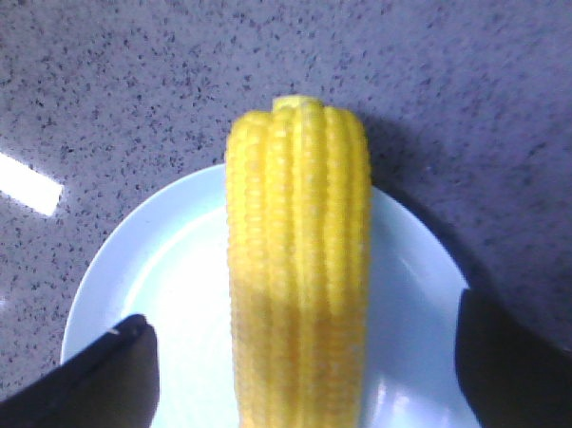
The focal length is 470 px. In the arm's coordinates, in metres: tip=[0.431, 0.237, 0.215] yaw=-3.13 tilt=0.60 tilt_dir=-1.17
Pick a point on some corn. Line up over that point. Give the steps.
Corn: at (298, 185)
Spot straight below the gripper: (346, 334)
Gap right in the image ≈ -0.009 m
Gap up in the image ≈ 0.047 m
Image right, in the arm's axes = (cos(yaw), sin(yaw)) = (cos(-3.13), sin(-3.13)) = (-1.000, -0.012)
Image up, in the arm's axes = (-sin(yaw), cos(yaw)) = (0.012, -1.000)
Move = gap right · image right + gap up · image up = -0.009 · (-1.000, -0.012) + 0.047 · (0.012, -1.000) = (0.010, -0.047) m
New position = tip + move = (0.431, 0.237) + (0.010, -0.047) = (0.441, 0.190) m
Length of the move = √(0.010² + (-0.047)²) = 0.048 m
Lined up before the move (within 0.02 m)? 0.048 ≥ 0.02, so no
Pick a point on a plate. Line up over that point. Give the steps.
Plate: at (159, 268)
Spot straight below the gripper: (346, 334)
Gap right in the image ≈ -0.096 m
Gap up in the image ≈ 0.029 m
Image right, in the arm's axes = (cos(yaw), sin(yaw)) = (cos(-3.13), sin(-3.13)) = (-1.000, -0.012)
Image up, in the arm's axes = (-sin(yaw), cos(yaw)) = (0.012, -1.000)
Move = gap right · image right + gap up · image up = -0.096 · (-1.000, -0.012) + 0.029 · (0.012, -1.000) = (0.096, -0.028) m
New position = tip + move = (0.431, 0.237) + (0.096, -0.028) = (0.527, 0.209) m
Length of the move = √(0.096² + (-0.028)²) = 0.100 m
Lined up before the move (within 0.02 m)? 0.100 ≥ 0.02, so no
